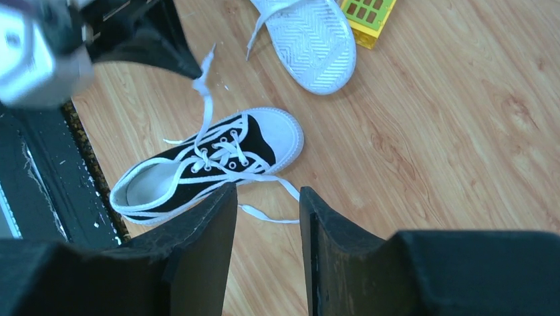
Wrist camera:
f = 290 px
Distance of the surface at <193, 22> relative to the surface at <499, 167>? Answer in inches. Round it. 19 in
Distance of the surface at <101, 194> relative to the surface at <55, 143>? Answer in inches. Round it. 4 in
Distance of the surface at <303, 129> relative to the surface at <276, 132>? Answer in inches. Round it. 2 in
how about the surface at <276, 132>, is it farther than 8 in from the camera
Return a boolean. true
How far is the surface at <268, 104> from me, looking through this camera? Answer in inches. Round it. 16 in
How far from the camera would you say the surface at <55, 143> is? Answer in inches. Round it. 16 in
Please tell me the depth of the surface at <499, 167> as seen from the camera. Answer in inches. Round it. 15 in
